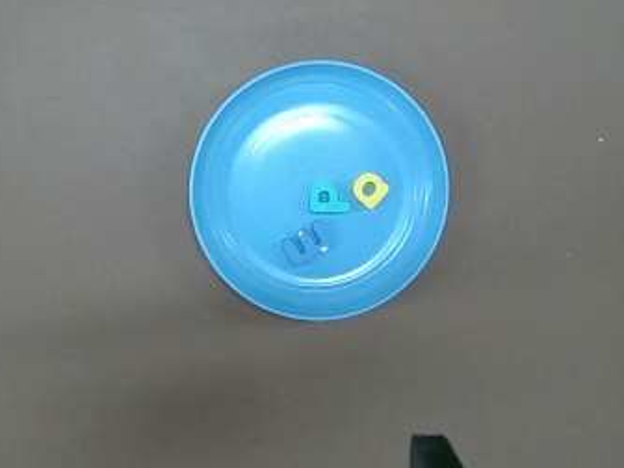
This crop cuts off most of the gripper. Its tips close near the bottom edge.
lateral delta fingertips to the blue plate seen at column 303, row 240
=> right: 5.5 cm
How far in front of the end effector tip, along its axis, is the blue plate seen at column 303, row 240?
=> roughly 39.6 cm
